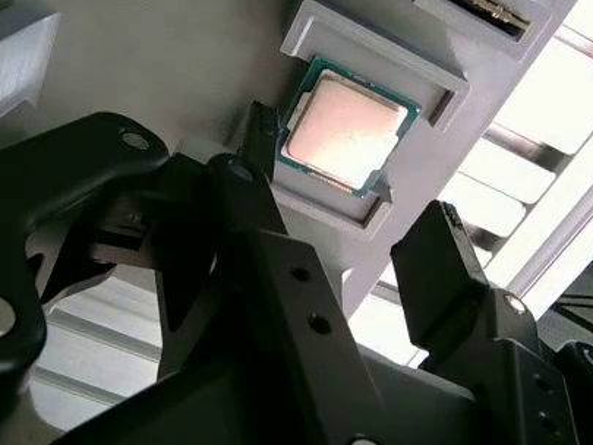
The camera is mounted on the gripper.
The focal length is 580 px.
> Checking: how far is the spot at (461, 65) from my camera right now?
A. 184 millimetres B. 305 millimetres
A
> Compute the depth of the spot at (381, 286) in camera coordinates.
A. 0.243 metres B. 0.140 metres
A
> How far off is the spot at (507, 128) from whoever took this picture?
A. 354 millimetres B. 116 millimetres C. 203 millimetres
C
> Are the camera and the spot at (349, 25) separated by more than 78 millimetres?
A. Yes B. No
A
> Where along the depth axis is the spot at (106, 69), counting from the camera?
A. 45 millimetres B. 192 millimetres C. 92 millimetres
B
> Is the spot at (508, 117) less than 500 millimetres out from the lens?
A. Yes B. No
A
